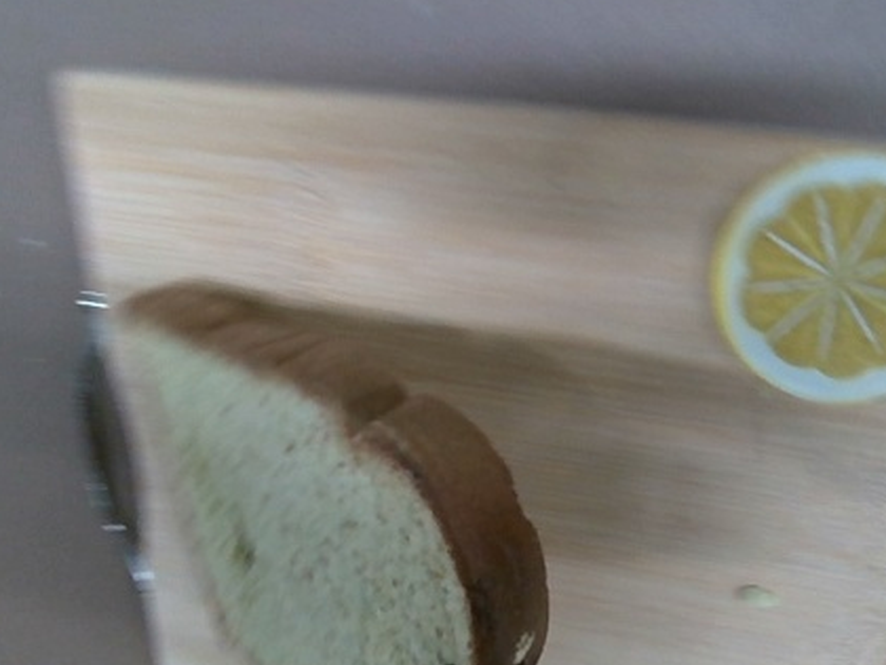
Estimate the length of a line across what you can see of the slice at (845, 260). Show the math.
Actual span ~ 5.7 cm
Endpoints: (845, 155), (845, 400)
Span in the image = 400 - 155 = 245 px
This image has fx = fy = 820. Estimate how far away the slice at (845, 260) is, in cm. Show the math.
Distance = focal length * actual span / span in the image = 820 * 5.7 / 245 = 19.1 cm
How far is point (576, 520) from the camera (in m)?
0.23
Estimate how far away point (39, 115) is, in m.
0.23
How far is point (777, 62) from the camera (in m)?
0.18
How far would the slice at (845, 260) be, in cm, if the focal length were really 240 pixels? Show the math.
Distance = focal length * actual span / span in the image = 240 * 5.7 / 245 = 5.6 cm
